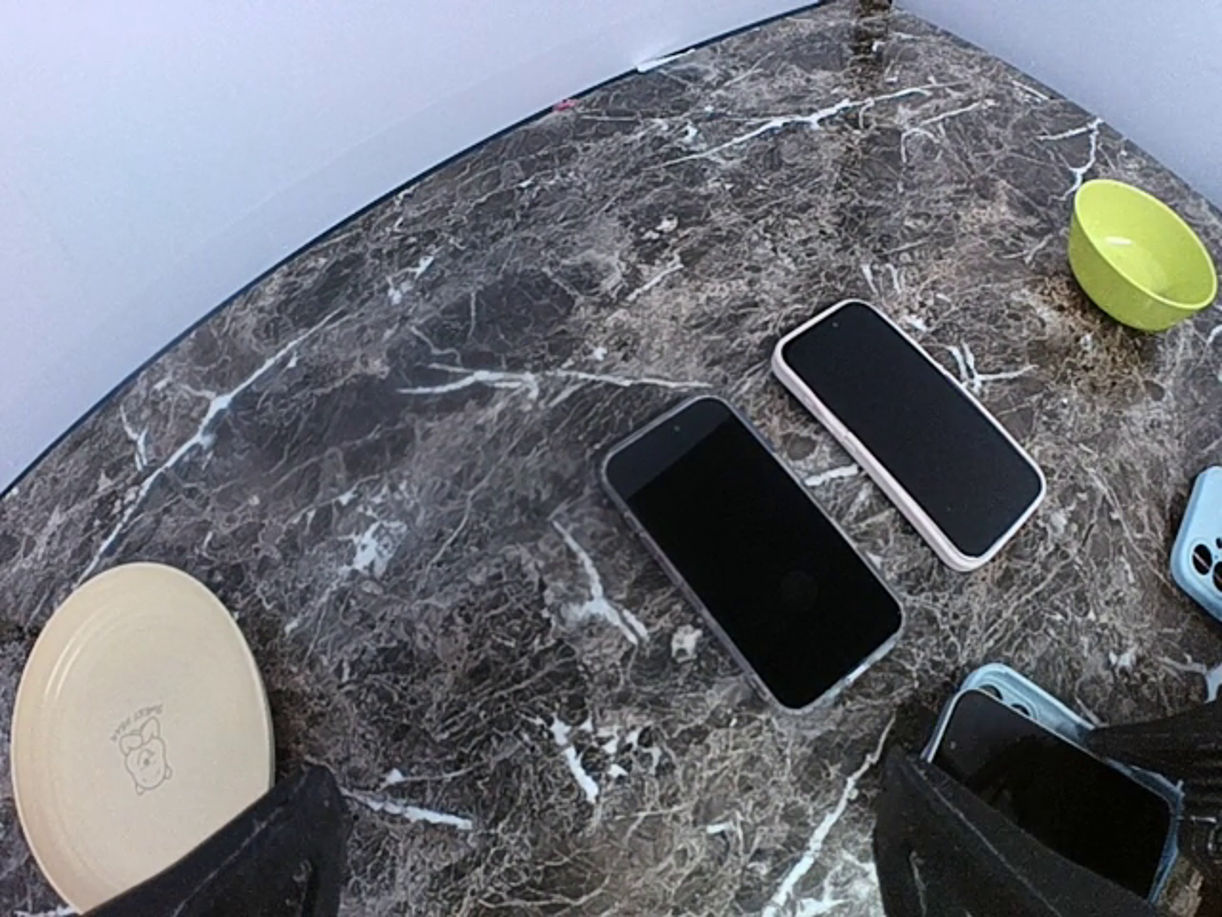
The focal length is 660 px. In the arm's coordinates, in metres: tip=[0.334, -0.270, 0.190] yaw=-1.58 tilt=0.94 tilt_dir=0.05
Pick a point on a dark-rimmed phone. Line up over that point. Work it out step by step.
Dark-rimmed phone: at (795, 602)
Going straight down, the gripper lands at: (645, 803)
Error right in the picture ≈ 0.067 m
Error up in the picture ≈ 0.081 m
Picture right, in the arm's axes = (cos(yaw), sin(yaw)) = (cos(-1.58), sin(-1.58)) = (-0.009, -1.000)
Picture up, in the arm's axes = (-sin(yaw), cos(yaw)) = (1.000, -0.009)
Move = error right · picture right + error up · picture up = 0.067 · (-0.009, -1.000) + 0.081 · (1.000, -0.009) = (0.080, -0.068) m
Goal = tip + move = (0.334, -0.270) + (0.080, -0.068) = (0.414, -0.338) m
Length of the move = √(0.080² + (-0.068)²) = 0.105 m
Lined up already (within 0.02 m)? 0.105 ≥ 0.02, so no
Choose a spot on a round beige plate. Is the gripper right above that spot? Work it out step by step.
Round beige plate: at (142, 725)
Going straight down, the gripper lands at: (645, 803)
Error right in the picture ≈ -0.264 m
Error up in the picture ≈ 0.016 m
Picture right, in the arm's axes = (cos(yaw), sin(yaw)) = (cos(-1.58), sin(-1.58)) = (-0.009, -1.000)
Picture up, in the arm's axes = (-sin(yaw), cos(yaw)) = (1.000, -0.009)
Move = error right · picture right + error up · picture up = -0.264 · (-0.009, -1.000) + 0.016 · (1.000, -0.009) = (0.018, 0.264) m
Goal = tip + move = (0.334, -0.270) + (0.018, 0.264) = (0.352, -0.006) m
Length of the move = √(0.018² + 0.264²) = 0.265 m
Lined up (within 0.02 m)? 0.265 ≥ 0.02, so no
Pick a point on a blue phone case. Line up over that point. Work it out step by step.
Blue phone case: at (999, 679)
Going straight down, the gripper lands at: (645, 803)
Error right in the picture ≈ 0.161 m
Error up in the picture ≈ 0.036 m
Picture right, in the arm's axes = (cos(yaw), sin(yaw)) = (cos(-1.58), sin(-1.58)) = (-0.009, -1.000)
Picture up, in the arm's axes = (-sin(yaw), cos(yaw)) = (1.000, -0.009)
Move = error right · picture right + error up · picture up = 0.161 · (-0.009, -1.000) + 0.036 · (1.000, -0.009) = (0.035, -0.161) m
Goal = tip + move = (0.334, -0.270) + (0.035, -0.161) = (0.369, -0.431) m
Length of the move = √(0.035² + (-0.161)²) = 0.165 m
Lined up already (within 0.02 m)? 0.165 ≥ 0.02, so no
